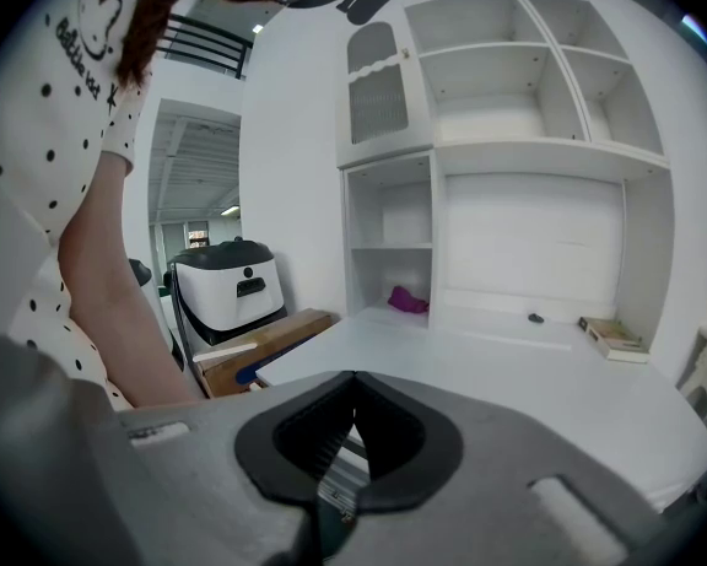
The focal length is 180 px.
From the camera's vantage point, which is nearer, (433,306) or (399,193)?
(433,306)

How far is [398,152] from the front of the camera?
0.416m

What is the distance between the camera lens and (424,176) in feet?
1.770

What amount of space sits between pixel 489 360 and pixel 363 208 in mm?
581

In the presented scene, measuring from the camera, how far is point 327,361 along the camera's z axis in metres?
0.410

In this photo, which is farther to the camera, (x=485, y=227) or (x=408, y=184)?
(x=408, y=184)

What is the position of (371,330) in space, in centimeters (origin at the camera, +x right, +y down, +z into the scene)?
(5.2, 14.1, 53.4)

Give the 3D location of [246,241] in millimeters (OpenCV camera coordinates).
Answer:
(-547, -210, 859)

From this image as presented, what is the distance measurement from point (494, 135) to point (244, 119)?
193.5 cm

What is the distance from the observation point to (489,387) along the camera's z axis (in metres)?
0.279

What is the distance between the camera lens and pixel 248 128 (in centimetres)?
119.2

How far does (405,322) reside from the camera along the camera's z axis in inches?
22.28

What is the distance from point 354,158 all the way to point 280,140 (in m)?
0.896

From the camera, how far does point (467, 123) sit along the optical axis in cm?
46.1

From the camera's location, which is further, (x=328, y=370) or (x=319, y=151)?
(x=319, y=151)

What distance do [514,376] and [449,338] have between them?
0.620 ft

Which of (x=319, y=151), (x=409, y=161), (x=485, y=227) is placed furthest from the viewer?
(x=319, y=151)

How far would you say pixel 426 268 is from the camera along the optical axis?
68.4 centimetres

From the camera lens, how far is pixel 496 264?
536mm

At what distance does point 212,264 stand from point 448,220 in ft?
3.205

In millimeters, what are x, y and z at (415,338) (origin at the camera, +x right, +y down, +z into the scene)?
(166, 149, 474)

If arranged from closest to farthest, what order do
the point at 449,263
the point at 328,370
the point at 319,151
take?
the point at 328,370 → the point at 449,263 → the point at 319,151

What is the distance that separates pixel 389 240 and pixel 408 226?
3.75 inches
